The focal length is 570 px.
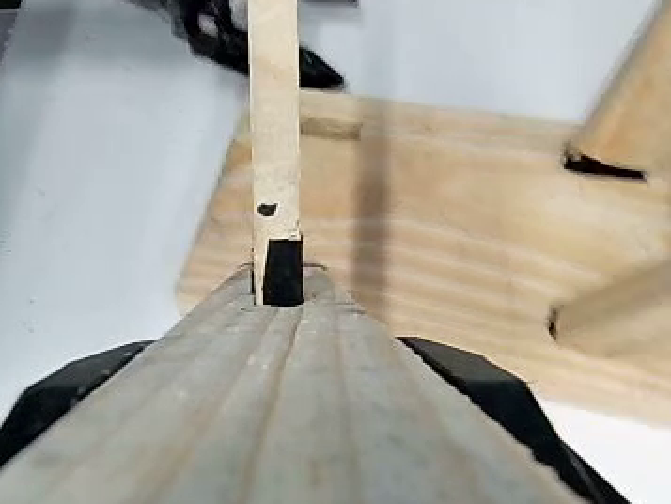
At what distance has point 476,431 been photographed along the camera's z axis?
6.5 centimetres

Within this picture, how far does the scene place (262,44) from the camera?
111 millimetres

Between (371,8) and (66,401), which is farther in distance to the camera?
(371,8)

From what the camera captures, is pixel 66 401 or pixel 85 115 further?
pixel 85 115

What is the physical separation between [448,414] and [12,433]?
5.2 centimetres

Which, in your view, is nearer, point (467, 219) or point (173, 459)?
point (173, 459)

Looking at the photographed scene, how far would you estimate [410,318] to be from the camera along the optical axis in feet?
0.918

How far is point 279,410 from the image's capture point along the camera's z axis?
68 mm

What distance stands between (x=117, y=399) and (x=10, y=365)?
10.35 inches

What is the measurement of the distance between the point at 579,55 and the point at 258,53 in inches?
13.19

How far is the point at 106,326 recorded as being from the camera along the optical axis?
0.297 m

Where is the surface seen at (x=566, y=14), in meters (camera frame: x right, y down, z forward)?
(0.145, -0.148, 0.414)

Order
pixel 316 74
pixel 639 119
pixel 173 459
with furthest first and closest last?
1. pixel 316 74
2. pixel 639 119
3. pixel 173 459

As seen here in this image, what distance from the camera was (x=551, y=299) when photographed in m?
0.284

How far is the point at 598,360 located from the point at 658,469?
0.052m

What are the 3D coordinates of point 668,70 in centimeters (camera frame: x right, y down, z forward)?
(13.1, -7.0, 25.9)

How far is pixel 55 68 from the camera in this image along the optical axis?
41.0cm

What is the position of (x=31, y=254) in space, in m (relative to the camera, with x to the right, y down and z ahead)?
(-0.180, 0.001, 0.323)

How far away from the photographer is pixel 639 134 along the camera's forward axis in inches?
11.13

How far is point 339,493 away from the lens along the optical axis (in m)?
0.053

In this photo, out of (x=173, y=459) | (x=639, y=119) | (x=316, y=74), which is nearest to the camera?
(x=173, y=459)

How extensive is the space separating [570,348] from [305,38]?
0.879 feet

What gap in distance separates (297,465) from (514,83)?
1.196 feet
